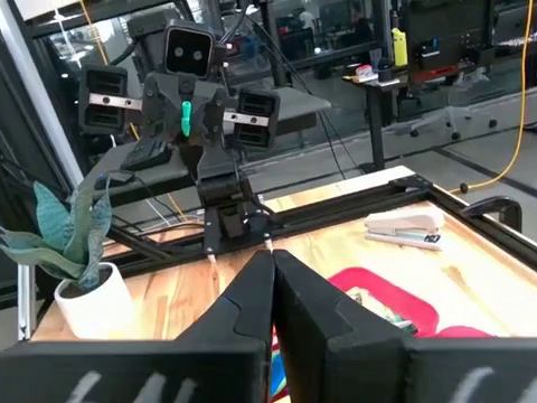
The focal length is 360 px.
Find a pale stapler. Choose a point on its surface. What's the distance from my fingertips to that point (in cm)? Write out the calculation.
Where the fingertips would meet: pixel (275, 262), depth ≈ 10.9 cm
Pale stapler: pixel (408, 227), depth ≈ 54.5 cm
Forward = object depth - fingertip depth = 54.5 - 10.9 = 43.6 cm
Right of the fingertips ≈ 24.4 cm
Down from the fingertips ≈ 2.2 cm
Distance = √(forward² + right² + down²) = √(43.6² + 24.4² + 2.2²) = 50.0 cm
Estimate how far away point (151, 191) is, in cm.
100.7
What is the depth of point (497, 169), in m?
2.53
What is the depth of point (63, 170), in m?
3.24
